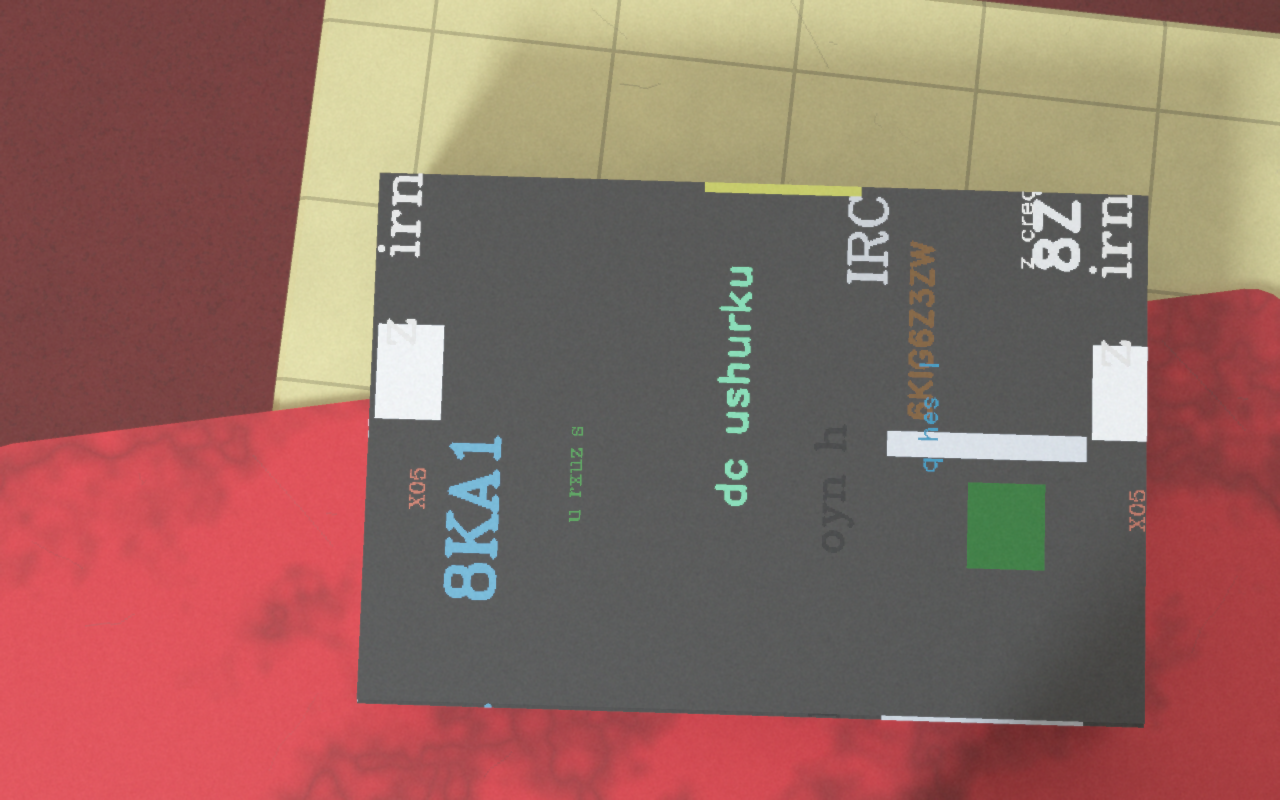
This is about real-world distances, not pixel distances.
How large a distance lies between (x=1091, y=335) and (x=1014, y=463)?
3.6cm

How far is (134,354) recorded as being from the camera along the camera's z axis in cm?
124.9

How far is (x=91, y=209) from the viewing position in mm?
1258

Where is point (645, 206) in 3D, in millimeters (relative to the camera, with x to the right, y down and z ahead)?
(1, -46, 514)

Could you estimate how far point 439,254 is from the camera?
0.513 m

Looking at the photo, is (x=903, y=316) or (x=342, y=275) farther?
(x=342, y=275)

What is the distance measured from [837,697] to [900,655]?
0.70 inches

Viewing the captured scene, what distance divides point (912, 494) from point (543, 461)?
0.286 ft

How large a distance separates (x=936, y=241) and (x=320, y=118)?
0.161 metres

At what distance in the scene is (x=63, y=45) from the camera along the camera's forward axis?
1.268m

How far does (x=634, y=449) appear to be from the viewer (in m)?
0.508

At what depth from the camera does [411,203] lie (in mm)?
514

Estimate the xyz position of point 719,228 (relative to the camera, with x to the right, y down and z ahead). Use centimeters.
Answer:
(1.9, -4.1, 51.3)

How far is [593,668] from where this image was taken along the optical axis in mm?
503

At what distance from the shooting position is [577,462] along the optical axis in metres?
0.508

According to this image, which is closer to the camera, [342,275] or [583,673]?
[583,673]

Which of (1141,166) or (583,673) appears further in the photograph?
(1141,166)

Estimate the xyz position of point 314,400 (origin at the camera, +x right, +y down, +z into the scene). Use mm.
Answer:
(-82, 0, 544)

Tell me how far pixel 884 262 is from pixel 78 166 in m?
0.848

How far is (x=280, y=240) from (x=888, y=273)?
793 mm

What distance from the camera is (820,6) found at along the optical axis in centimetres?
55.5
